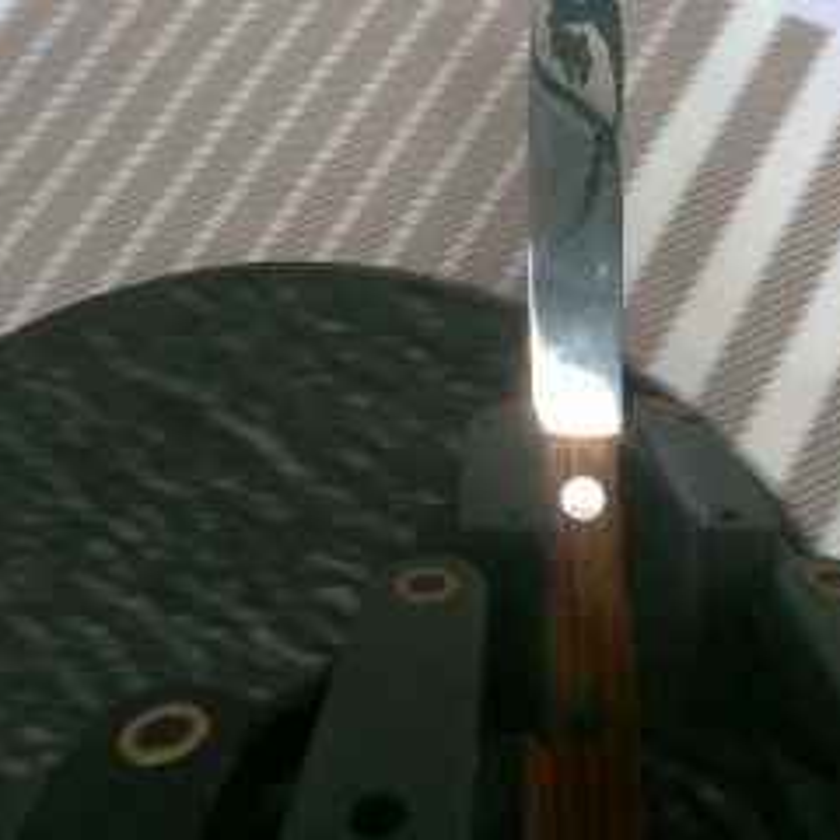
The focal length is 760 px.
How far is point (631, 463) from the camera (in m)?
0.093
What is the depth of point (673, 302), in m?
0.159
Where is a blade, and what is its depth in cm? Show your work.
Pixel: (582, 134)
Edges: (533, 218), (621, 218)
Span in pixels = 621 − 533 = 88 px
True span ≈ 1.1 cm
Distance from the camera = focal length × true span ÷ span in pixels = 760 × 1.1 ÷ 88 = 9.5 cm
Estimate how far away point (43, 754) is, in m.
0.131
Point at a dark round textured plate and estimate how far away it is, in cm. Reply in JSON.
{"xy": [113, 516], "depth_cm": 13.8}
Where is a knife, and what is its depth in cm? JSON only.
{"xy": [582, 750], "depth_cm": 8.7}
